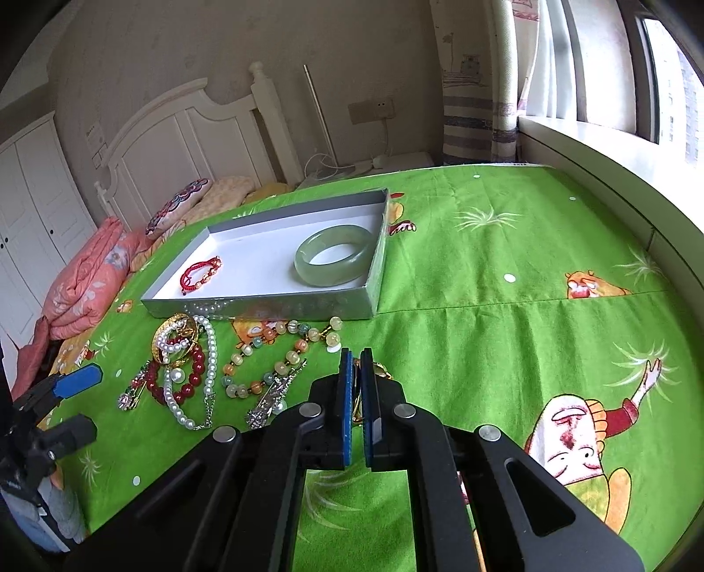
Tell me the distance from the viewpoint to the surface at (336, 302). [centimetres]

19.4 centimetres

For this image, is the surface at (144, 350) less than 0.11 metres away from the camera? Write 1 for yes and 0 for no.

0

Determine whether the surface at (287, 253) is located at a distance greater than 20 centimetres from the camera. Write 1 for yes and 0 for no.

1

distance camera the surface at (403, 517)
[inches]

3.8 inches

